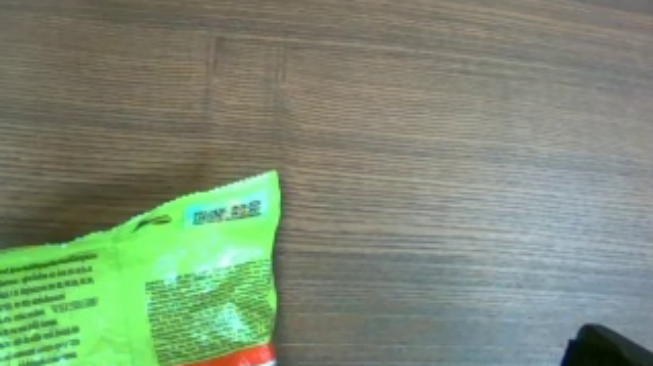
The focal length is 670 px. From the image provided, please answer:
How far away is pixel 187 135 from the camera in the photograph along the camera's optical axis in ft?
1.036

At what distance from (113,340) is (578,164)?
0.905ft

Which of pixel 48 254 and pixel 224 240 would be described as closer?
pixel 48 254

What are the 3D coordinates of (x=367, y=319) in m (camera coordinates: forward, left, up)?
(0.348, -0.019, -0.069)

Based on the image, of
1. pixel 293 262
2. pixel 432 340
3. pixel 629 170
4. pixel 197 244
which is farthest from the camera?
pixel 629 170

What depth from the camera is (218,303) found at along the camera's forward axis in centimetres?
29.4

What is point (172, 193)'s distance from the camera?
0.311 m

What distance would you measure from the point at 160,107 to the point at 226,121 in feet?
0.109

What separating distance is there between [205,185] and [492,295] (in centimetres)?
16.7

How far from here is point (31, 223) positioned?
0.287 meters

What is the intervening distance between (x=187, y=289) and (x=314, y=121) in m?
0.108

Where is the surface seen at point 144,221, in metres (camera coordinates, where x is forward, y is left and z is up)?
(0.275, 0.077, -0.016)

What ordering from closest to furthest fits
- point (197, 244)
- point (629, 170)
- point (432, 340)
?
point (197, 244), point (432, 340), point (629, 170)

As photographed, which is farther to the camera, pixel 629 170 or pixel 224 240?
pixel 629 170

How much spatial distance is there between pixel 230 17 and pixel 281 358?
17.0 cm

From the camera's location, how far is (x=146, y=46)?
1.017 ft

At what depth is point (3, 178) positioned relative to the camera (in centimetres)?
28.2

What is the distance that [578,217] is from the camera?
0.401 metres

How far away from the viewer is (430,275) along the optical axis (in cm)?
36.3

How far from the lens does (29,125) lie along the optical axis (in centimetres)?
28.8

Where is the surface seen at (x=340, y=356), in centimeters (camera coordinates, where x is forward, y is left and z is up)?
(34.1, -0.6, -8.6)

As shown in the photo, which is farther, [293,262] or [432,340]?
[432,340]

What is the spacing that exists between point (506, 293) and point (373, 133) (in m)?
0.114
